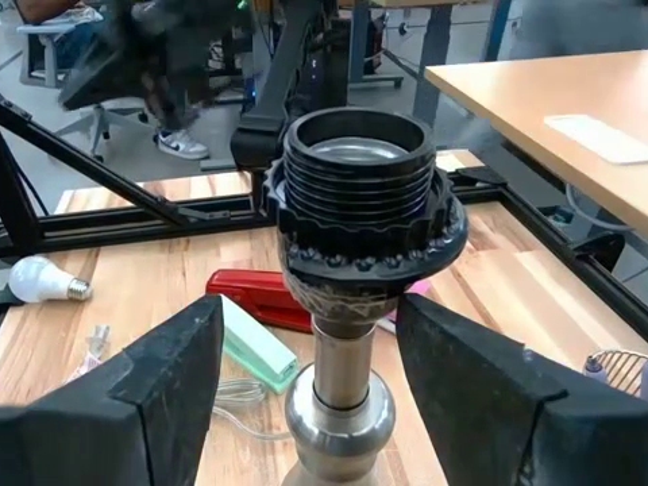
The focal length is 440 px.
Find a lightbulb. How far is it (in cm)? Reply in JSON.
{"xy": [45, 282], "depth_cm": 52.2}
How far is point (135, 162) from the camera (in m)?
2.281
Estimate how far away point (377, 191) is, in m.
0.084
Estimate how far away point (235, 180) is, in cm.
75.8
